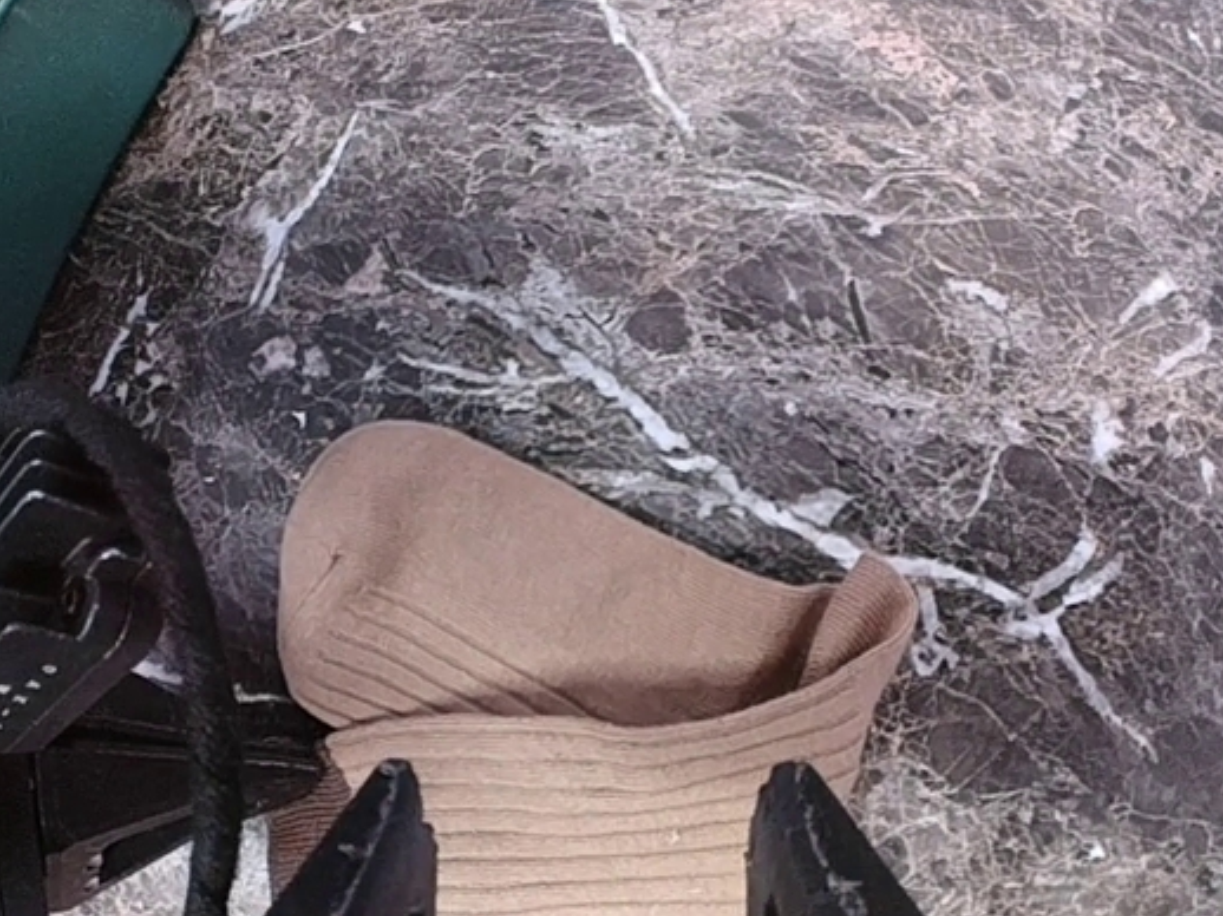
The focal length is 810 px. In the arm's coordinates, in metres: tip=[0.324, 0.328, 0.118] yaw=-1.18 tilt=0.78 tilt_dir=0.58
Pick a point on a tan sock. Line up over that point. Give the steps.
Tan sock: pixel (593, 690)
Where the gripper would land: (672, 731)
Gap right in the picture ~ -0.019 m
Gap up in the picture ~ 0.009 m
Picture right, in the arm's axes = (cos(yaw), sin(yaw)) = (cos(-1.18), sin(-1.18)) = (0.381, -0.925)
Picture up, in the arm's axes = (-sin(yaw), cos(yaw)) = (0.925, 0.381)
Move = gap right * picture right + gap up * picture up = -0.019 * (0.381, -0.925) + 0.009 * (0.925, 0.381) = (0.001, 0.021) m
Goal = tip + move = (0.324, 0.328) + (0.001, 0.021) = (0.325, 0.349) m
Distance to move = sqrt(0.001**2 + 0.021**2) = 0.021 m
Already lined up (within 0.02 m)? 0.021 >= 0.02, so no
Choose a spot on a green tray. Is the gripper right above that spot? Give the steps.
Green tray: pixel (1, 76)
Where the gripper would land: (672, 731)
Gap right in the picture ~ -0.194 m
Gap up in the picture ~ 0.186 m
Picture right, in the arm's axes = (cos(yaw), sin(yaw)) = (cos(-1.18), sin(-1.18)) = (0.381, -0.925)
Picture up, in the arm's axes = (-sin(yaw), cos(yaw)) = (0.925, 0.381)
Move = gap right * picture right + gap up * picture up = -0.194 * (0.381, -0.925) + 0.186 * (0.925, 0.381) = (0.098, 0.250) m
Goal = tip + move = (0.324, 0.328) + (0.098, 0.250) = (0.422, 0.578) m
Distance to move = sqrt(0.098**2 + 0.250**2) = 0.269 m
Lined up (within 0.02 m)? 0.269 >= 0.02, so no
